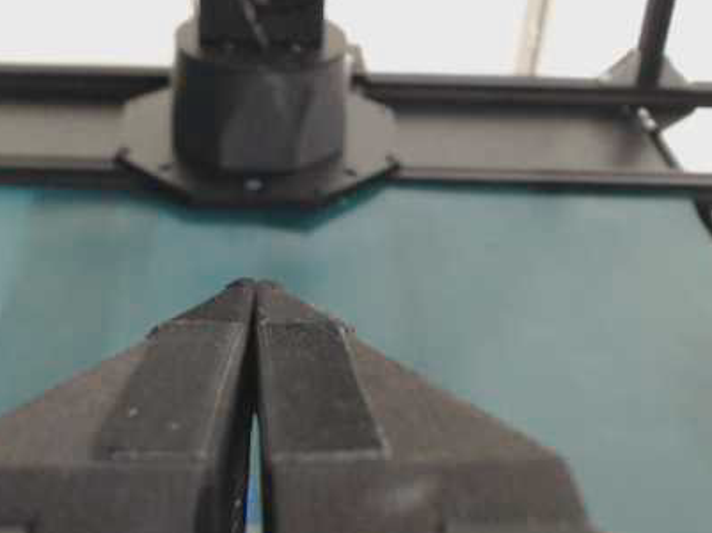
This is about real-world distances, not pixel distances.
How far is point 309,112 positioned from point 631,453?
12.04 inches

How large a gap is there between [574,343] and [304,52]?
248 millimetres

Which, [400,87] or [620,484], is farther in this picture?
[400,87]

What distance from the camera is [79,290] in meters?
0.671

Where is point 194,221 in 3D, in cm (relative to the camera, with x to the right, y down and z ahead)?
(-10.8, -3.0, 75.3)

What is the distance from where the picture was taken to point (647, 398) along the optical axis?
612 mm

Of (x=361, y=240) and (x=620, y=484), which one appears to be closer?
(x=620, y=484)

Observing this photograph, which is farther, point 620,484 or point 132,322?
point 132,322

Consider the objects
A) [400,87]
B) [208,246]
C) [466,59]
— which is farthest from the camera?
[466,59]

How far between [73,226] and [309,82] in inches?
7.15

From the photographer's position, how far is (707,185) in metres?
0.818

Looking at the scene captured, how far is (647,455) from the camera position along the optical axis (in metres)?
0.573

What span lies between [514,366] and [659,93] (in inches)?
16.12

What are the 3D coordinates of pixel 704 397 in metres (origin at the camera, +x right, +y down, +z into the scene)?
(0.186, 0.070, 0.617)

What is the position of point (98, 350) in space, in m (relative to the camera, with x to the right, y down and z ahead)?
(-0.142, 0.047, 0.617)

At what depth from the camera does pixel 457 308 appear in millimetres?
677

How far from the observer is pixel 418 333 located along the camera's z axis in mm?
654

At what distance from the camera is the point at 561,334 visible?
2.167ft

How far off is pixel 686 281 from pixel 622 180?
0.123m

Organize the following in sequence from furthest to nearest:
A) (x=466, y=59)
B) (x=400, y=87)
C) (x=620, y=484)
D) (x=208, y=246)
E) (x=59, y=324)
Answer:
1. (x=466, y=59)
2. (x=400, y=87)
3. (x=208, y=246)
4. (x=59, y=324)
5. (x=620, y=484)

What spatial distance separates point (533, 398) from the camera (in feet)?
1.989

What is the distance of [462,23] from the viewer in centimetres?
153.2

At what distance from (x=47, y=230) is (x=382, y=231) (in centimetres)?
22.1
